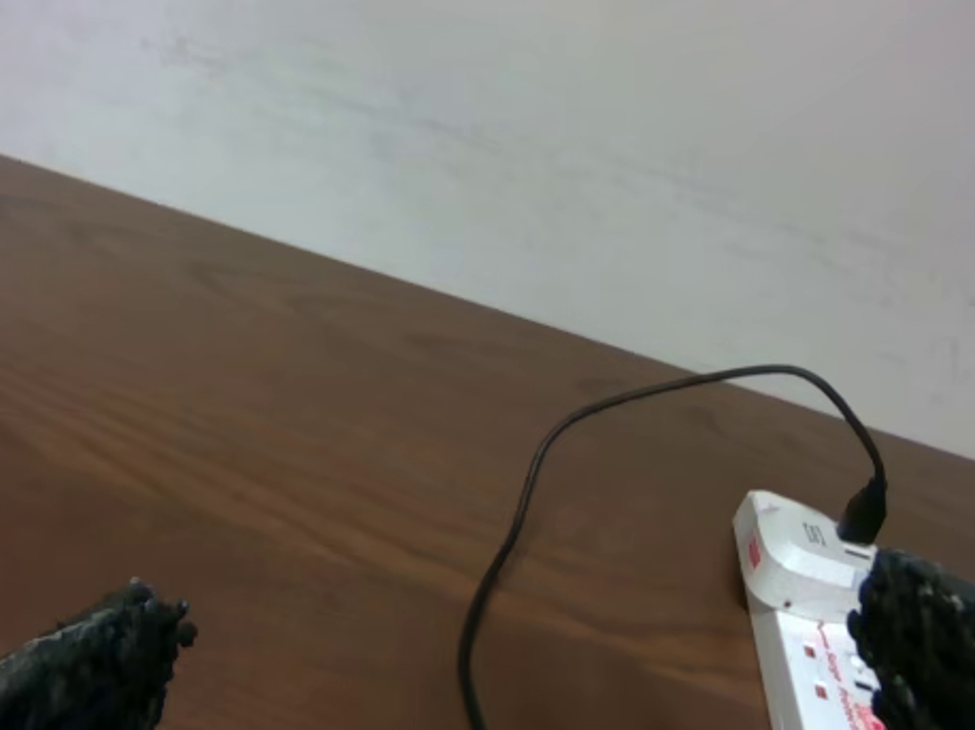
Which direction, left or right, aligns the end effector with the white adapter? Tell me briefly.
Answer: Right, I think.
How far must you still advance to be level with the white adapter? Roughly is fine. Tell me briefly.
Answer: Around 18 cm forward.
